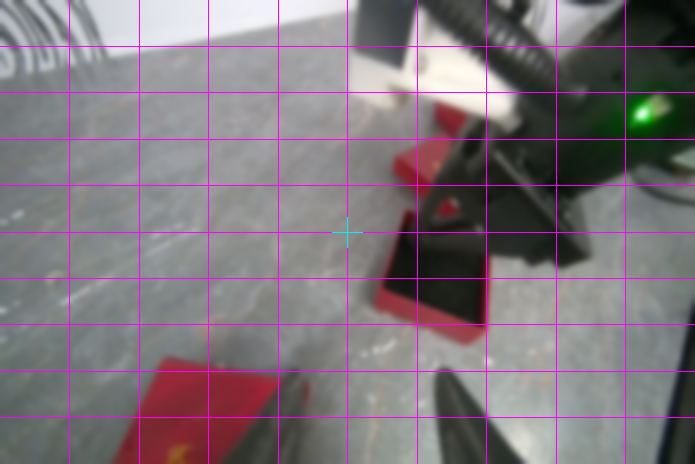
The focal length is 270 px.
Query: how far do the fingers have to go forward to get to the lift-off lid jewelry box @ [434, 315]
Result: Roughly 9.0 centimeters
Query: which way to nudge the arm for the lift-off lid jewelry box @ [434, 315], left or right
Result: Right
